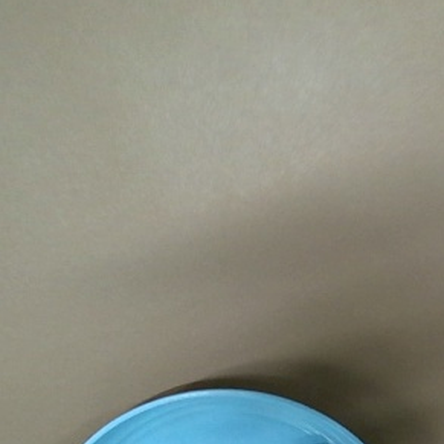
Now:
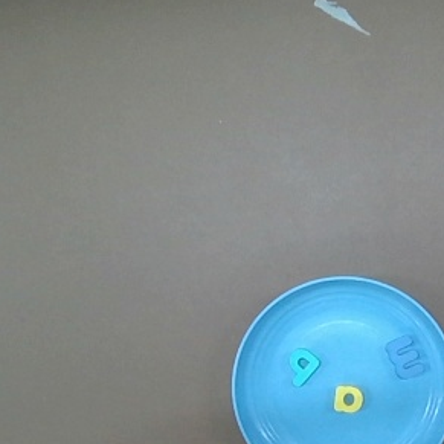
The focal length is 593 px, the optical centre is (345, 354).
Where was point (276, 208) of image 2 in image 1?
[44, 286]
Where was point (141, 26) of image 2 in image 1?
out of view
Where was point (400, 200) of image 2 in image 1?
[254, 231]
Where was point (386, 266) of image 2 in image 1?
[256, 343]
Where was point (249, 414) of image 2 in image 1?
out of view
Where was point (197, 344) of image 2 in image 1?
out of view
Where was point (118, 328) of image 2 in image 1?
out of view
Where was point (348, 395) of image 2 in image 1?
out of view
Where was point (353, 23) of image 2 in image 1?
out of view
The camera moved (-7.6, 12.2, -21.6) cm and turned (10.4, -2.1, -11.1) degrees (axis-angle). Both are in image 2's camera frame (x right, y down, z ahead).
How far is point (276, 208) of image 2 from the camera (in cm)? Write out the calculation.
Same point in image 1: (44, 286)
Lens distortion: small
Corrected for the turn = (44, 286) rotated by (-10.4, 2.1, 11.1) degrees = (82, 341)
Shift in x = 82 - 276 = -194 px
Pixels from centre = 82 - 345 = -263 px
Depth = (focal length · move right - pixels from centre · move ahead) / shift = (593 · (-7.6) - (-263) · (-21.6)) / (-194) = (-4506.8 - 5680.8) / (-194) = -10187.6 / (-194) = 52.5 cm
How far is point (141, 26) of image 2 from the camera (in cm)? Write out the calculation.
Same point in image 1: out of view, so can't triangulate
Depth by eye ≈ 50.2 cm
